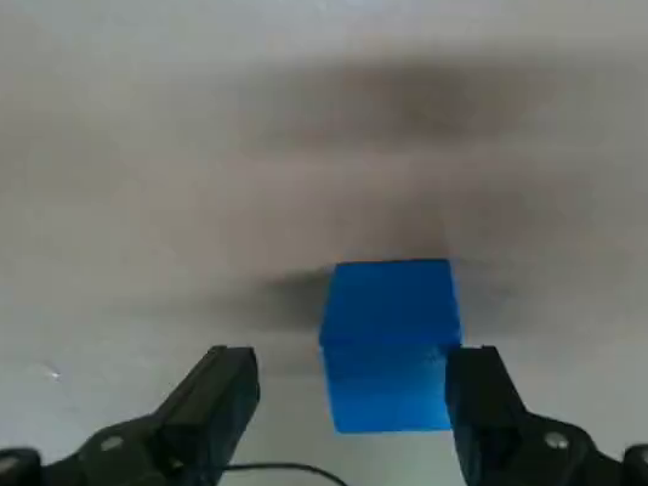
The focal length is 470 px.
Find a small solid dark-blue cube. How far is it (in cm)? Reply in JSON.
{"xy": [391, 322], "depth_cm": 16.3}
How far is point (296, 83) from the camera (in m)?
0.171
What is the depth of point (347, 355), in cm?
16.0
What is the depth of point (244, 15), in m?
0.161
